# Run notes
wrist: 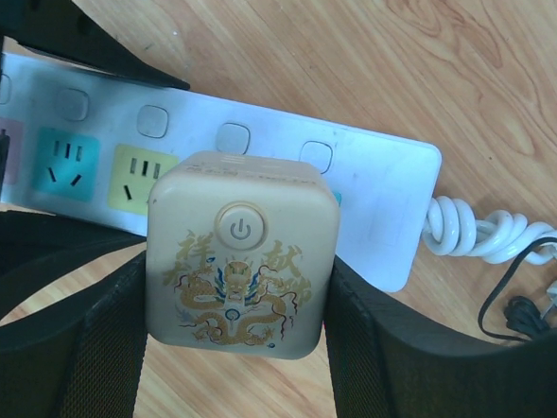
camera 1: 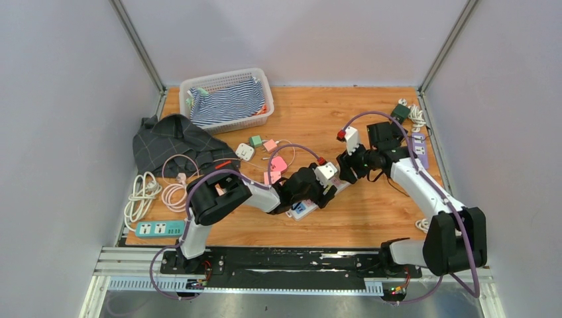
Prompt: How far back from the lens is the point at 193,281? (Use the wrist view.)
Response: 11.8cm.

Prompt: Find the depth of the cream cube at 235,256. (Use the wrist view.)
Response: 11.6cm.

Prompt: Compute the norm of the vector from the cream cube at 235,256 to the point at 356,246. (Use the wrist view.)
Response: 10.3cm.

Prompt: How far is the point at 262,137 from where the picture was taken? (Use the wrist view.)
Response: 20.0cm.

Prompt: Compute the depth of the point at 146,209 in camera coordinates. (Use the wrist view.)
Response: 20.7cm.

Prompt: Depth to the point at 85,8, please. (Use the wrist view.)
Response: 21.9cm.

